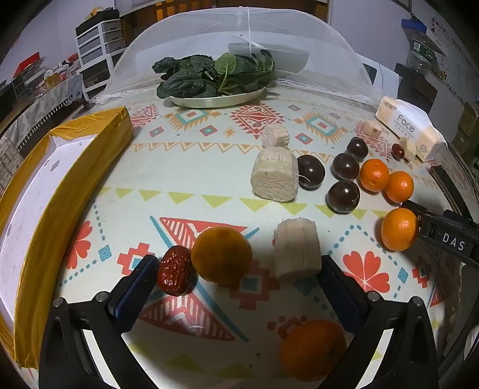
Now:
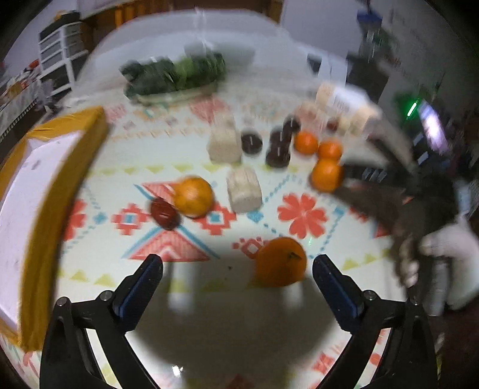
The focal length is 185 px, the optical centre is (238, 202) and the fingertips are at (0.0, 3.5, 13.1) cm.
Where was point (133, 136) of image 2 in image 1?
[160, 147]
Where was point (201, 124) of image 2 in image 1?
[245, 138]
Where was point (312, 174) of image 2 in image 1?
[382, 227]
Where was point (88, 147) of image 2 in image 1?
[105, 154]
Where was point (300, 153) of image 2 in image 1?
[366, 189]
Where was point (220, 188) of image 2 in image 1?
[263, 239]
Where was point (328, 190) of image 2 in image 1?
[398, 249]
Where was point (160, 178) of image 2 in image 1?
[184, 212]
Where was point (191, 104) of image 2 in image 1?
[235, 112]
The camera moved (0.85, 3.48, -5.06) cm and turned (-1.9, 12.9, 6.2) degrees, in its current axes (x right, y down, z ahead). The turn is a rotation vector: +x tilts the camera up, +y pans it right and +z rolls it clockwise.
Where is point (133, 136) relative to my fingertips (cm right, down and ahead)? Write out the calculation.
In image 1: (160, 147)
Lens distortion: too large to triangulate
Estimated depth ≈ 21.6 cm
Right of the camera ≈ -14.6 cm
Down from the camera ≈ -9.3 cm
From the fingertips = (right, down, depth) − fingertips = (-14.6, -9.3, 21.6) − (0.0, 3.5, 13.1) = (-14.6, -12.8, 8.5) cm
Would closing now pinch that exact spot? no
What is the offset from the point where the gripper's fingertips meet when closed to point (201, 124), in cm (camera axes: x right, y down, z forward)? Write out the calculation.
In image 1: (245, 138)
Lens distortion: small
Corrected for the turn = (245, 138) rotated by (1.9, -12.9, -6.2) degrees = (195, 131)
Shift in y = 131 − 124 = 7 px, too small to triangulate
Estimated depth ≈ 24.2 cm
Right of the camera ≈ -5.2 cm
Down from the camera ≈ -11.1 cm
From the fingertips = (right, down, depth) − fingertips = (-5.2, -11.1, 24.2) − (0.0, 3.5, 13.1) = (-5.2, -14.6, 11.1) cm
Would closing now pinch that exact spot? no
